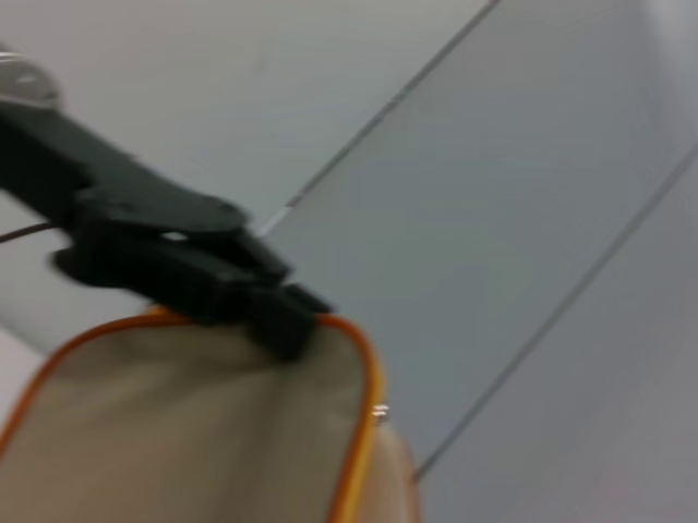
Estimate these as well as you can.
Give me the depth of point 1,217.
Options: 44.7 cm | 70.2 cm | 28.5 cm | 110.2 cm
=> 70.2 cm
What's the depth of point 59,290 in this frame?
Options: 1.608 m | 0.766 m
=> 0.766 m
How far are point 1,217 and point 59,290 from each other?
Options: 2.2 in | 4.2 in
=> 4.2 in
